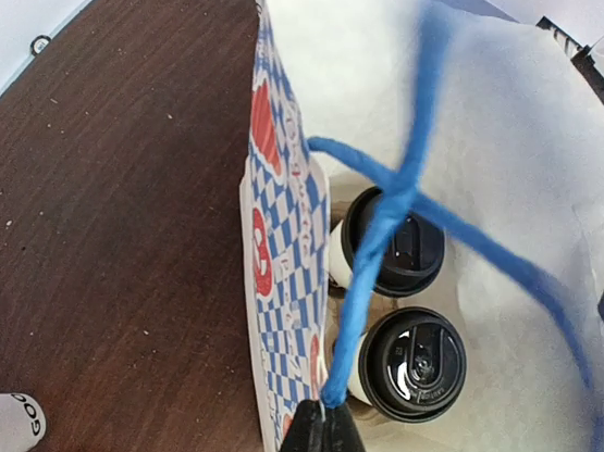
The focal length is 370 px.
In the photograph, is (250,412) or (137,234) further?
(137,234)

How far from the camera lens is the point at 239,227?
386mm

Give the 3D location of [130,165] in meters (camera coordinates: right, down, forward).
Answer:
(-0.202, -0.070, 0.394)

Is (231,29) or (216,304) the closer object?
(216,304)

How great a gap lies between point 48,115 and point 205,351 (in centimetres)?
37.4

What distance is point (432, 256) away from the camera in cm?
25.7

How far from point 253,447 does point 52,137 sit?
0.45 meters

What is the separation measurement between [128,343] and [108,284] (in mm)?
68

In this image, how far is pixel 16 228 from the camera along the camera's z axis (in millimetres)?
362

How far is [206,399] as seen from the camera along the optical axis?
33.8cm

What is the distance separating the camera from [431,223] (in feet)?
0.88

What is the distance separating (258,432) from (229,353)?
8.9cm

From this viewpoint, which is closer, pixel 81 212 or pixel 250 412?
pixel 250 412

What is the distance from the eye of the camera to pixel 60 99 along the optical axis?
410 millimetres

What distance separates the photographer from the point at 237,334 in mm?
359

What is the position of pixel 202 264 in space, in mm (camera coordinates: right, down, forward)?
(-104, 40, 373)

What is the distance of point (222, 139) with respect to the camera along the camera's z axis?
410 millimetres
